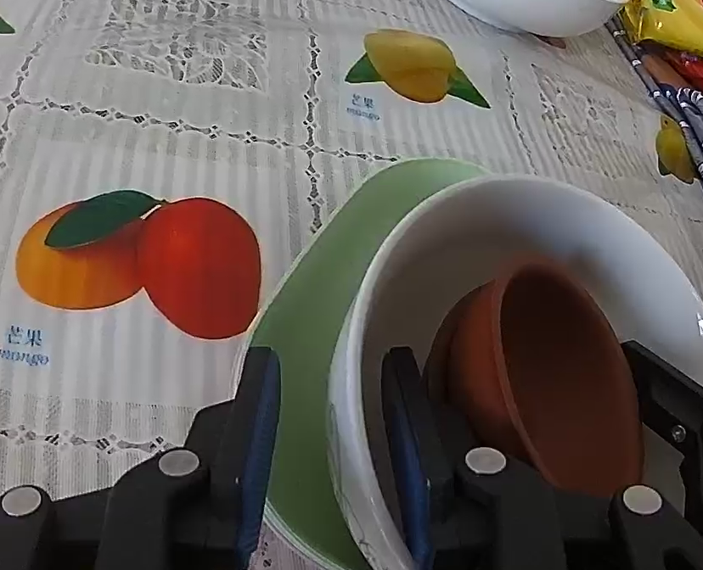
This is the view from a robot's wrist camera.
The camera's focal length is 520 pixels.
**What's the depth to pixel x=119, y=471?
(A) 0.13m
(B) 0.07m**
(A) 0.13m

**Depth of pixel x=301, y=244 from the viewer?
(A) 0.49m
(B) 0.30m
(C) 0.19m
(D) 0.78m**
(C) 0.19m

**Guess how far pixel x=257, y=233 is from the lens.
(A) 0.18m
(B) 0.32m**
(A) 0.18m

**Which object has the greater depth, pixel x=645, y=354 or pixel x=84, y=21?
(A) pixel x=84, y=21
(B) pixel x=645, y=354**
(A) pixel x=84, y=21

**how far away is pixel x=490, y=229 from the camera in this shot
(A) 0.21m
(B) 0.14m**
(B) 0.14m

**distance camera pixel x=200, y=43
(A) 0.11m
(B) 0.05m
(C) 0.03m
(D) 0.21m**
(D) 0.21m

